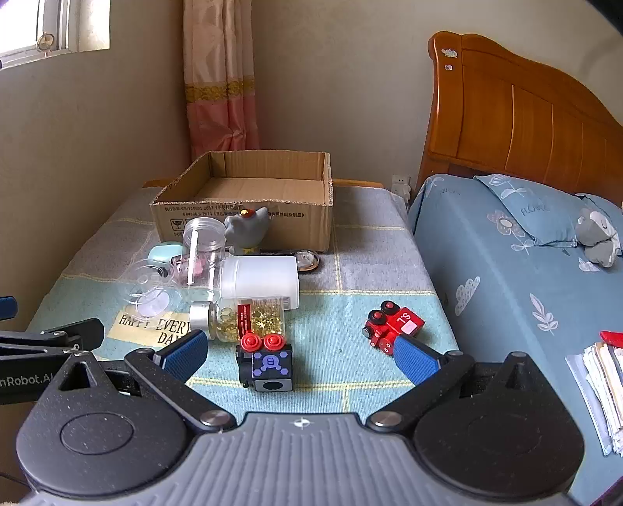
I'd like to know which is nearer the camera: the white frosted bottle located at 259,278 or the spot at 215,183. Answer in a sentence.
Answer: The white frosted bottle located at 259,278 is the nearer one.
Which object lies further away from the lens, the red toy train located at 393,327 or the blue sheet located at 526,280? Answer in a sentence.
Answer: I think the blue sheet.
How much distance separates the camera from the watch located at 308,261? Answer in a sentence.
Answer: It's roughly 373 mm from the lens.
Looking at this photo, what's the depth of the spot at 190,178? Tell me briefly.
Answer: Roughly 468 mm from the viewpoint.
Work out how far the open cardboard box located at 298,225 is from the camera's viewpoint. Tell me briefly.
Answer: 368 mm or so.
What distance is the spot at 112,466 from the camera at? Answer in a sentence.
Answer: It's about 35 mm away.
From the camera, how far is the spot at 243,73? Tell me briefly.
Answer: 772 mm, roughly.
